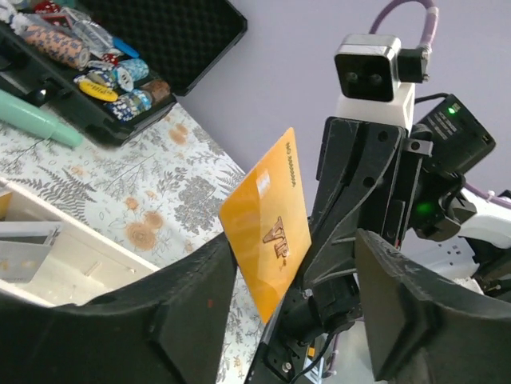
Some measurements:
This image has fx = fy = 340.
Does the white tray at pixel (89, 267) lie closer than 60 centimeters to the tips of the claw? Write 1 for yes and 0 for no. 1
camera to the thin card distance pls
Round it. About 14 centimeters from the camera.
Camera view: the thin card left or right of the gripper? Going by the photo, left.
